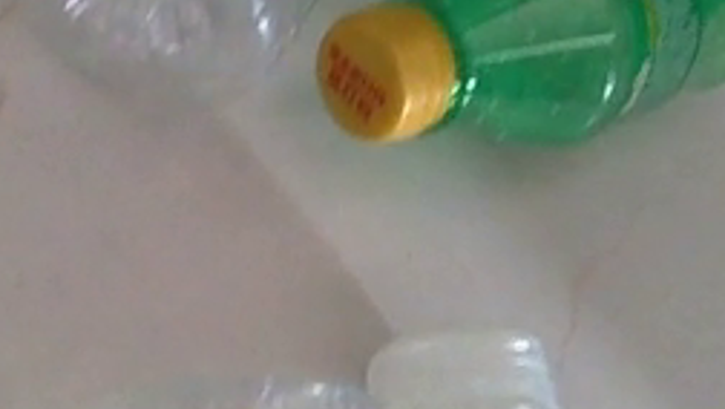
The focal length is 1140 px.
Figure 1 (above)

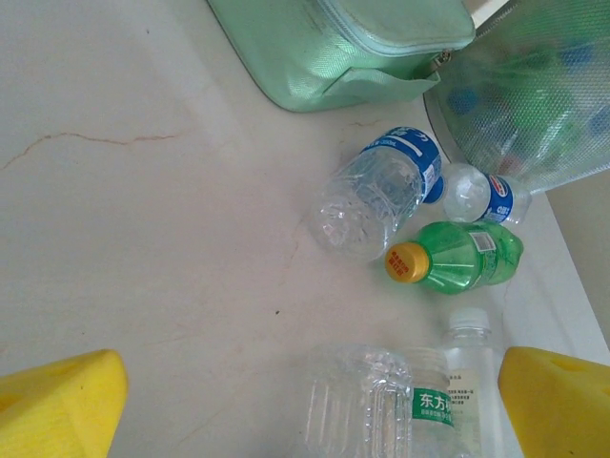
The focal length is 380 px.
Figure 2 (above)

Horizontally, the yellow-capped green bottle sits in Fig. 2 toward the right.
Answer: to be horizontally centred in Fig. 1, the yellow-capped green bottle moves left.
